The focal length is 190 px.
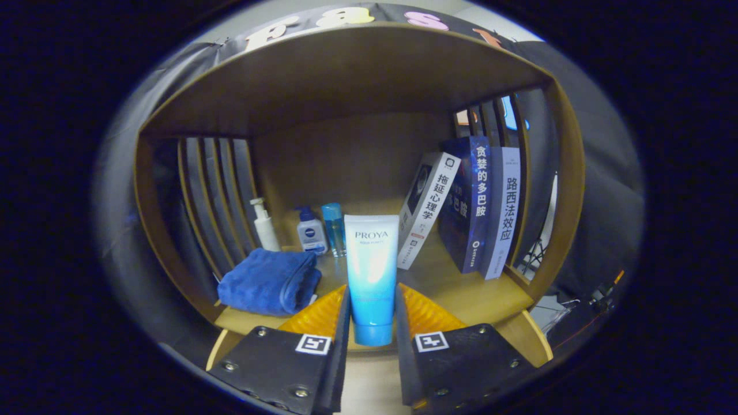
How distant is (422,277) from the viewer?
0.315 m

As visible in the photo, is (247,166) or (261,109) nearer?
(261,109)

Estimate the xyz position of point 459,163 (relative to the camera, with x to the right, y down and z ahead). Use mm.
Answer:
(146, -98, 283)

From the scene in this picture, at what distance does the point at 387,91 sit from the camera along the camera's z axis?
0.841 feet

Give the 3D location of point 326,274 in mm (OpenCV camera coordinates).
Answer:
(-93, 137, 356)

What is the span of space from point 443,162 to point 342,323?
0.280m

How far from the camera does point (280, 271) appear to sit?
0.883 feet

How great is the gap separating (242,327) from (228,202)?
28.0cm

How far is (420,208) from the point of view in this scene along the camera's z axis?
12.03 inches

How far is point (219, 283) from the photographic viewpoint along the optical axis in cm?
22.5

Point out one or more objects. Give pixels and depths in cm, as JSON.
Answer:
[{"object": "folded towel", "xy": [269, 280], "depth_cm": 24.4}]

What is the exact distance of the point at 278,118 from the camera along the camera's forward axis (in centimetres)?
31.4

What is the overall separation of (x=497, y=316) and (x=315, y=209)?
18.40 inches

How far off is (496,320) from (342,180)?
453 millimetres

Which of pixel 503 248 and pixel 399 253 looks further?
pixel 399 253

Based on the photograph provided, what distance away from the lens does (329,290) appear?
1.000 ft

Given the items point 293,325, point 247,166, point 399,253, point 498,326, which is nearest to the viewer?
point 293,325

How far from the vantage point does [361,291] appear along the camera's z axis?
0.389 ft
